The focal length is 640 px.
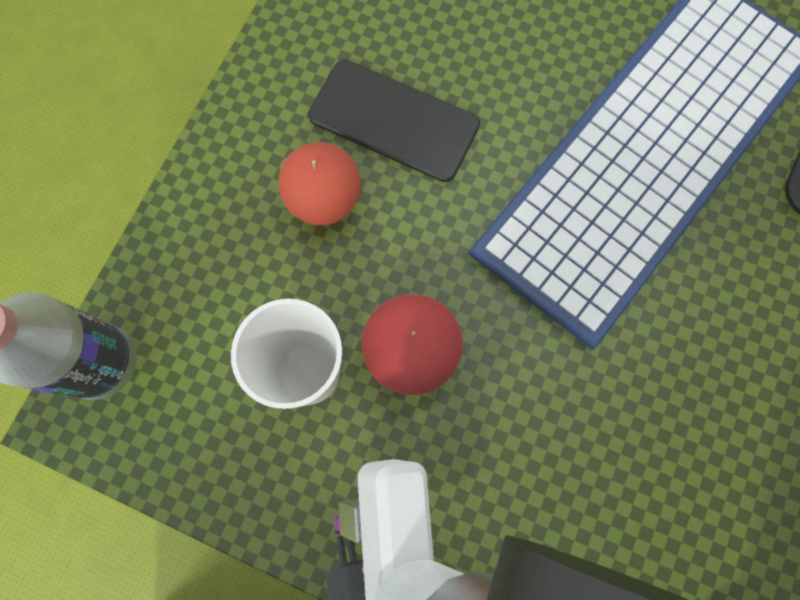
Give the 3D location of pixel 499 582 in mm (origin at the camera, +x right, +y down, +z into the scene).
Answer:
(32, 91, 205)

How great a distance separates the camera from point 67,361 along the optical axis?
0.422 meters

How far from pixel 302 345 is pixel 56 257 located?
43.62 inches

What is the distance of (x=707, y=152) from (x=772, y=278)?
0.121 metres

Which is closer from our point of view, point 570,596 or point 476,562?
point 570,596

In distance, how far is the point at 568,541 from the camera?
0.493 metres

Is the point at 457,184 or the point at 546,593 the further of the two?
the point at 457,184

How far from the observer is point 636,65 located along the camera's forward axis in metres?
0.575

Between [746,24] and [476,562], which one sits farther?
[746,24]

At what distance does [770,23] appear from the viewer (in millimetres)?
583

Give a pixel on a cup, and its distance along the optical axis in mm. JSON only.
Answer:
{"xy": [287, 354], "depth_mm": 519}

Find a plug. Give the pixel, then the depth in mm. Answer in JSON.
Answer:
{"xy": [346, 575], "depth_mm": 376}

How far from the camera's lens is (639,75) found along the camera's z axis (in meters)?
0.570

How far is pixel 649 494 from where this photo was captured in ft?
1.644

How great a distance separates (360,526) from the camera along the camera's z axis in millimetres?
349

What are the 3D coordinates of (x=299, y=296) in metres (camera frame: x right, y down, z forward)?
(-0.085, -0.003, 0.538)

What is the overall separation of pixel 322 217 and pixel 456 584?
12.77 inches

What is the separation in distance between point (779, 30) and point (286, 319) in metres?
0.515

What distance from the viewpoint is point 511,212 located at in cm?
54.1
